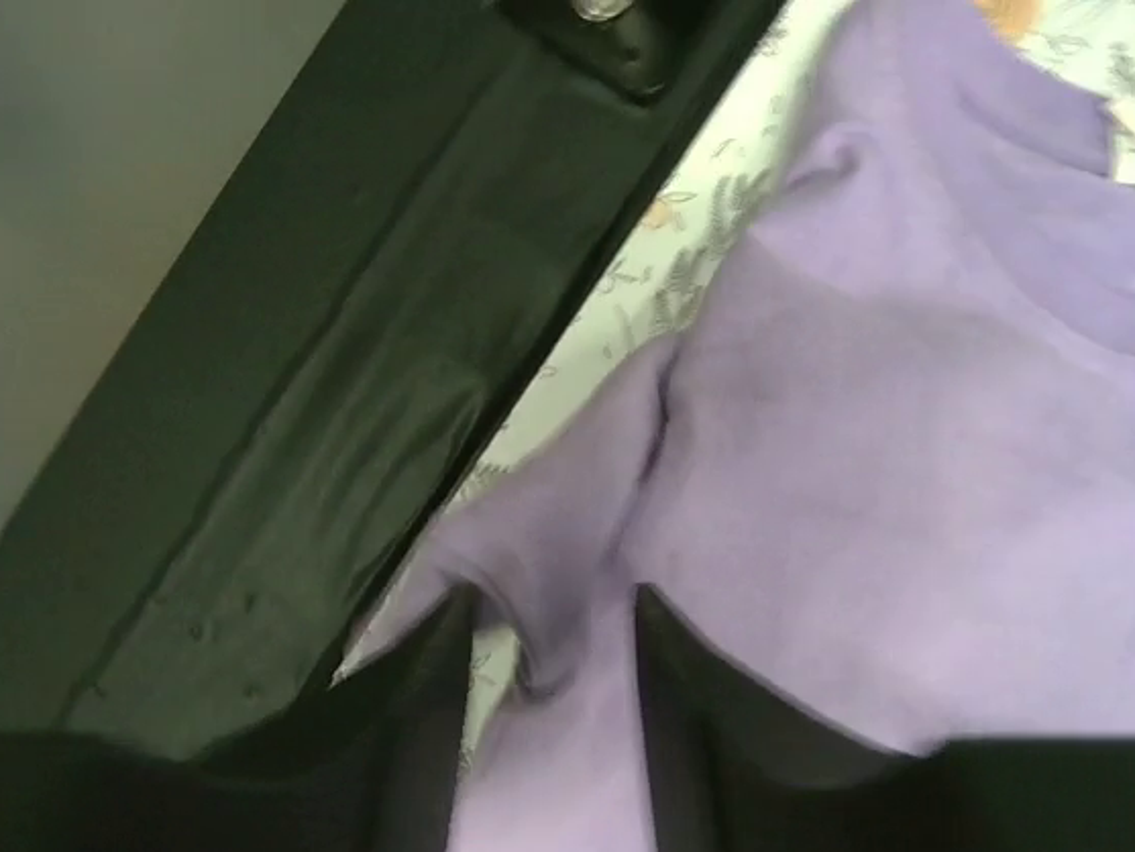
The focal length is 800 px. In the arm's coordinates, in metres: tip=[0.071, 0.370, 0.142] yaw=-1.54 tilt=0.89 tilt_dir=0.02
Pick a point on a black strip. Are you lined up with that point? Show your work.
Black strip: at (433, 198)
Where the gripper would land if lowered straight down: (549, 564)
Gap right in the picture ≈ -0.040 m
Gap up in the picture ≈ 0.123 m
Picture right, in the arm's axes = (cos(yaw), sin(yaw)) = (cos(-1.54), sin(-1.54)) = (0.031, -1.000)
Picture up, in the arm's axes = (-sin(yaw), cos(yaw)) = (1.000, 0.031)
Move = gap right × picture right + gap up × picture up = -0.040 × (0.031, -1.000) + 0.123 × (1.000, 0.031) = (0.122, 0.044) m
New position = tip + move = (0.071, 0.370) + (0.122, 0.044) = (0.193, 0.414) m
Distance to move = √(0.122² + 0.044²) = 0.130 m
Lined up (within 0.02 m)? 0.130 ≥ 0.02, so no
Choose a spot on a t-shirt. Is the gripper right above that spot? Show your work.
T-shirt: at (909, 473)
Where the gripper would land if lowered straight down: (549, 564)
Gap right in the picture ≈ 0.120 m
Gap up in the picture ≈ 0.029 m
Picture right, in the arm's axes = (cos(yaw), sin(yaw)) = (cos(-1.54), sin(-1.54)) = (0.031, -1.000)
Picture up, in the arm's axes = (-sin(yaw), cos(yaw)) = (1.000, 0.031)
Move = gap right × picture right + gap up × picture up = 0.120 × (0.031, -1.000) + 0.029 × (1.000, 0.031) = (0.033, -0.119) m
New position = tip + move = (0.071, 0.370) + (0.033, -0.119) = (0.104, 0.251) m
Distance to move = √(0.033² + (-0.119)²) = 0.123 m
Lined up (within 0.02 m)? 0.123 ≥ 0.02, so no
